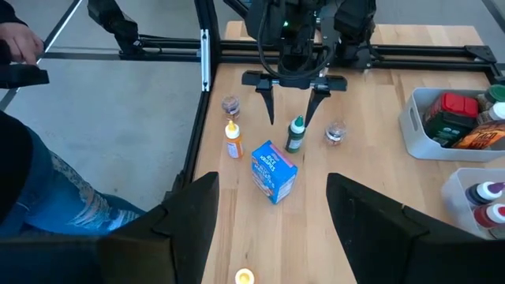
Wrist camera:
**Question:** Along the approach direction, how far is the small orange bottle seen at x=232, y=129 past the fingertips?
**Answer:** 14.7 in

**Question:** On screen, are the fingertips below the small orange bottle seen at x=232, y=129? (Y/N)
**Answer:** Y

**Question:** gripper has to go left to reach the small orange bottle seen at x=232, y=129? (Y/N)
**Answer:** Y

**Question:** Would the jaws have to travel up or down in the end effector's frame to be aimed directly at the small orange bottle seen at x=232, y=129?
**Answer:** down

